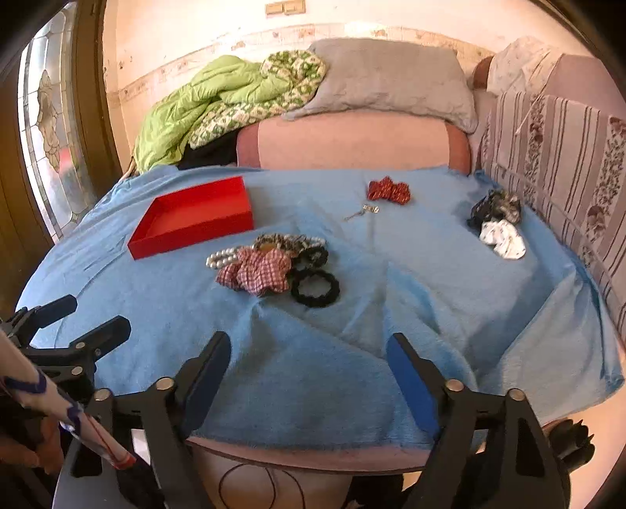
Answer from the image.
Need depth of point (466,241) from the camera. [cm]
Approximately 32.5 centimeters.

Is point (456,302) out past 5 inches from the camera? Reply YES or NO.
YES.

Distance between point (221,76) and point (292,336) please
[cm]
Roughly 90.4 centimeters in a straight line.

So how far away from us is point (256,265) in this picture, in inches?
Around 10.1 inches.

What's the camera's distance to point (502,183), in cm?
I'd estimate 49.4 centimeters.

